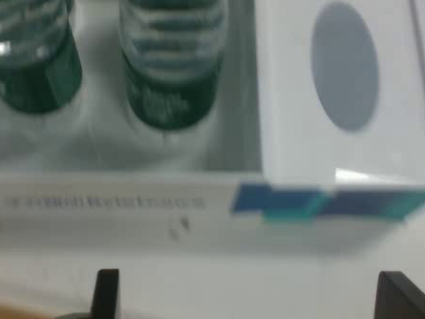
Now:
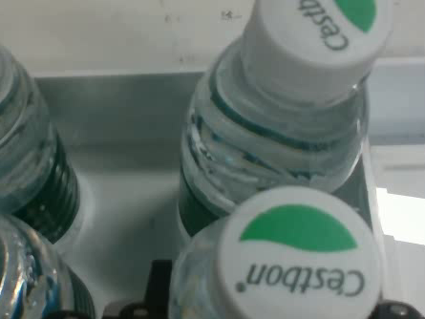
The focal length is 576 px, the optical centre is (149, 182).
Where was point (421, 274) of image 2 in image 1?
[282, 31]
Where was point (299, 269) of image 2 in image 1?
out of view
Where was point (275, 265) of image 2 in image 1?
out of view
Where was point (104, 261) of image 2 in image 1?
[87, 58]
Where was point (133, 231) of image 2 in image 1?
[108, 40]
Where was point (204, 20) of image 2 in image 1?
out of view
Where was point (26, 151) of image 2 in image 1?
out of view
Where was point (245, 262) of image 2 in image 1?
out of view
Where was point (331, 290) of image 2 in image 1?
out of view
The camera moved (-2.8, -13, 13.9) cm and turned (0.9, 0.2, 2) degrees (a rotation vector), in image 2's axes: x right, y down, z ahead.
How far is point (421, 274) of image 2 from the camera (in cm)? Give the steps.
In image 1: (282, 31)
Lens distortion: small
With the camera's turn undone = (282, 31) rotated by (-0.9, -0.2, -2) degrees = (274, 36)
Shift in y = 36 - 274 = -238 px
Pixels from centre = 36 - 182 = -146 px
Depth = (focal length * move down - pixels from centre * move ahead) / shift = (576 * (-13) - (-146) * 13.9) / (-238) = (-7488 - (-2029.4)) / (-238) = -5458.6 / (-238) = 22.9 cm
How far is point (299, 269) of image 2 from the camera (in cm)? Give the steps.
In image 1: out of view, so can't triangulate
Depth by eye ≈ 12.5 cm
